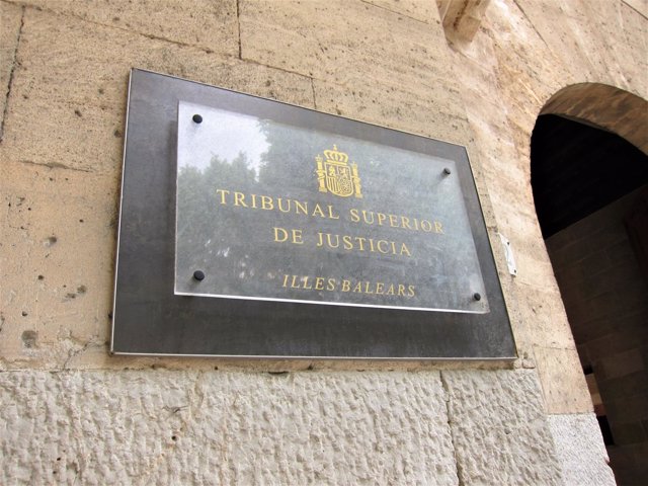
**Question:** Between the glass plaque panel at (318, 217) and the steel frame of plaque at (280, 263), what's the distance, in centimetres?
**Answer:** 13.3 centimetres

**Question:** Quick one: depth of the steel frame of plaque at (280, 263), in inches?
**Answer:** 58.3 inches

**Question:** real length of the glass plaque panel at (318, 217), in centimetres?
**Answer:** 55.7 centimetres

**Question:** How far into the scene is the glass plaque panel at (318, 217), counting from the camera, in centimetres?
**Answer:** 156.5 centimetres

